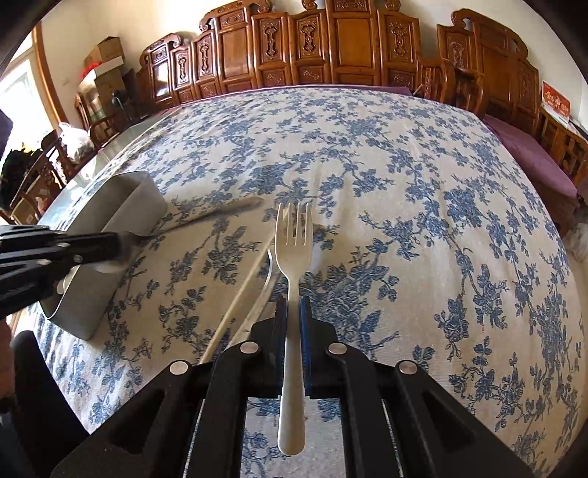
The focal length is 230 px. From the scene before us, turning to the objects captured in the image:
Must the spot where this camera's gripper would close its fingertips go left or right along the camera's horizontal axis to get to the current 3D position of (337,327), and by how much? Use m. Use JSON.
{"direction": "right", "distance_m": 0.029}

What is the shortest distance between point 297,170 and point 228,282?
0.157 m

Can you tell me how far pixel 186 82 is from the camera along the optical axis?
1162mm

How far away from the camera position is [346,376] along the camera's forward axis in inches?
2.53

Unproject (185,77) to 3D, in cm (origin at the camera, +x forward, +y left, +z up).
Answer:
(113.6, 76.9, 122.1)

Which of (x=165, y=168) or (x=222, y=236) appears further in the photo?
(x=165, y=168)

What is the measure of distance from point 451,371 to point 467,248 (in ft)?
0.368

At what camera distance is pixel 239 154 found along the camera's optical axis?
30.5 centimetres

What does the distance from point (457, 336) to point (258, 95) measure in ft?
2.259

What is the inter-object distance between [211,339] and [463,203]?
0.278 metres

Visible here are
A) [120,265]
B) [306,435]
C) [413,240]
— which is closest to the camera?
[306,435]

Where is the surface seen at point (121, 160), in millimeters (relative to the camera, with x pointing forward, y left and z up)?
(442, 458, 234)

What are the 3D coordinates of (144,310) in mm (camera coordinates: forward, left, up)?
(168, 134, -56)

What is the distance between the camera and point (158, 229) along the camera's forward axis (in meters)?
0.231

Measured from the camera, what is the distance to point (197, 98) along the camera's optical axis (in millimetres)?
1225

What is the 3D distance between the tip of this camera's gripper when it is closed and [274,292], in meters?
0.039

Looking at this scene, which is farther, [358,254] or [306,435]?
[358,254]

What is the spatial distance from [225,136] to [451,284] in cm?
40.2

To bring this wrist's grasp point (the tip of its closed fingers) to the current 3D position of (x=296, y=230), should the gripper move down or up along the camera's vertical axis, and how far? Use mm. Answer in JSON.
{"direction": "up", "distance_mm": 49}

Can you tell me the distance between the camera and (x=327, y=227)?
19.7 centimetres

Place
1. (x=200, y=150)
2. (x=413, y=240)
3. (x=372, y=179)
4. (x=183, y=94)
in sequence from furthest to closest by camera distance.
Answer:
1. (x=183, y=94)
2. (x=200, y=150)
3. (x=372, y=179)
4. (x=413, y=240)

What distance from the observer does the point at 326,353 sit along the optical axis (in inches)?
3.04

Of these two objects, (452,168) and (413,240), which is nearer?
(413,240)

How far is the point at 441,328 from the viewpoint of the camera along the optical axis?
0.418ft

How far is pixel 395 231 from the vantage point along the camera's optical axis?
0.185 meters

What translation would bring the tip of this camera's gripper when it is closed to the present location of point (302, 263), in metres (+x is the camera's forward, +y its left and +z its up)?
(0.017, -0.005, 0.027)
